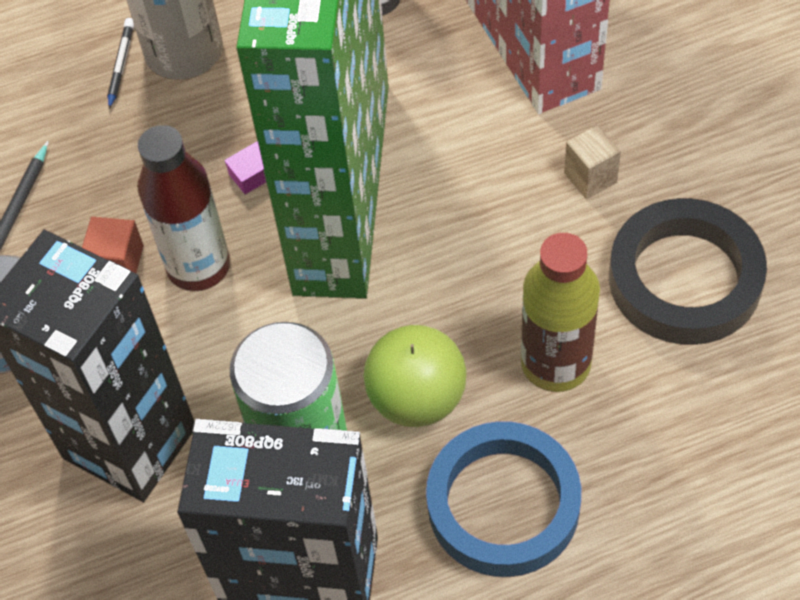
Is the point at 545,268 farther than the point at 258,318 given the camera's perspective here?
No

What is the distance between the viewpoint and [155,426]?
99.6 centimetres

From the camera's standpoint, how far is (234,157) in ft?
3.798

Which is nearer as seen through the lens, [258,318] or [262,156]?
[262,156]

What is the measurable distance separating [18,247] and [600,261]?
442 mm

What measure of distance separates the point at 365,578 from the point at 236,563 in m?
0.088

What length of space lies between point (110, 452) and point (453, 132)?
38.7cm

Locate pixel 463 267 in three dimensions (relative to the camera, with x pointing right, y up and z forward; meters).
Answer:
(0.047, 0.024, 1.116)

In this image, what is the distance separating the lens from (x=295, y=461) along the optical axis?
2.831ft

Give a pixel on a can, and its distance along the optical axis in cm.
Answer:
[287,378], 93.7 cm

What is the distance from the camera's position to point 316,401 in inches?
36.81

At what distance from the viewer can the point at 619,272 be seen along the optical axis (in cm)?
107.8

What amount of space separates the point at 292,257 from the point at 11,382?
0.739 ft

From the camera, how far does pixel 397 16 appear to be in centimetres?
124.6

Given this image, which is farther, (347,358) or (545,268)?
(347,358)

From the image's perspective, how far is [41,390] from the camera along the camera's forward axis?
94.0 cm

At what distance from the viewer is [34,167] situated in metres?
1.174

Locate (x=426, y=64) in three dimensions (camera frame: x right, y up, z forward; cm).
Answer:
(2.2, 19.1, 121.8)
